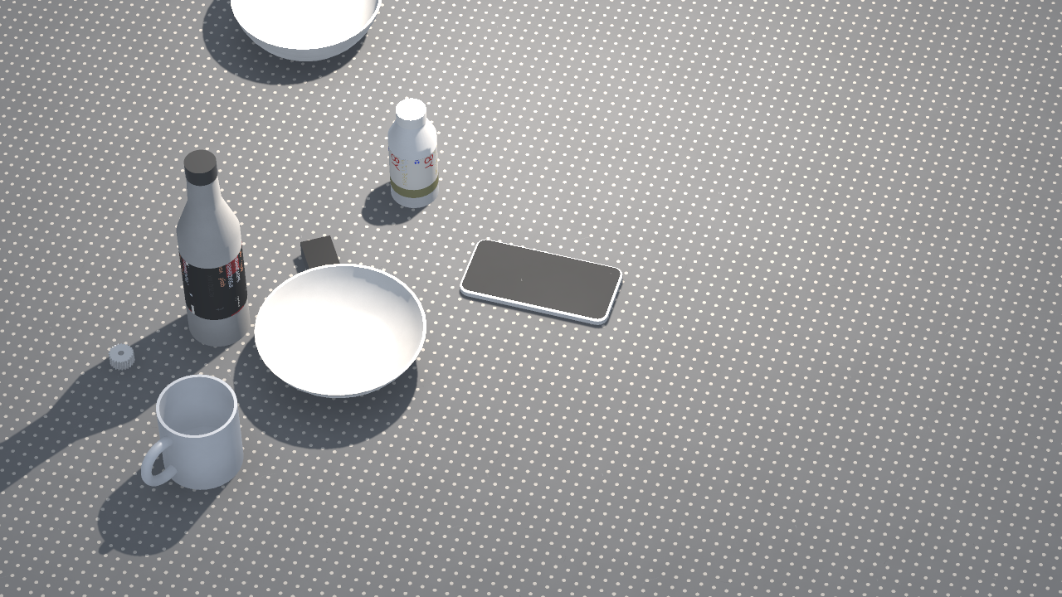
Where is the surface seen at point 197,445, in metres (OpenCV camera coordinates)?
(-0.306, 0.135, 3.073)

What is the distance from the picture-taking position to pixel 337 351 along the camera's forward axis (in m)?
3.227

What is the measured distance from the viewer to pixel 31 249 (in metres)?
3.320

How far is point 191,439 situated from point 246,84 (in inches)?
21.01

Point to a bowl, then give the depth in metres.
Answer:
(340, 330), 3.244 metres

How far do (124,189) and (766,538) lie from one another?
76.6cm

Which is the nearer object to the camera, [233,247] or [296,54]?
[233,247]

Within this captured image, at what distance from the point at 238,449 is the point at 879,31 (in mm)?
860

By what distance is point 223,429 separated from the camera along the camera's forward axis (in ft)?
10.077

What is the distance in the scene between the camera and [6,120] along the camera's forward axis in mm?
3435

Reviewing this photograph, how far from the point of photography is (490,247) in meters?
3.307

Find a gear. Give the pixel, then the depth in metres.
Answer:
(121, 356), 3.214 metres

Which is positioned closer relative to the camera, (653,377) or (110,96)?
(653,377)

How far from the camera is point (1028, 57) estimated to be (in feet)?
11.431

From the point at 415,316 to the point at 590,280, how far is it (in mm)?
183

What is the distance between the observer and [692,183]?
3.372 m

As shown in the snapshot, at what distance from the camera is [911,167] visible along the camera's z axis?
3.384 m

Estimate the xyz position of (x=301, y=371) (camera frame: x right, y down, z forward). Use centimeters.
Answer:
(-22.0, 7.1, 320.9)

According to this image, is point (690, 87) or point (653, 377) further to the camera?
point (690, 87)
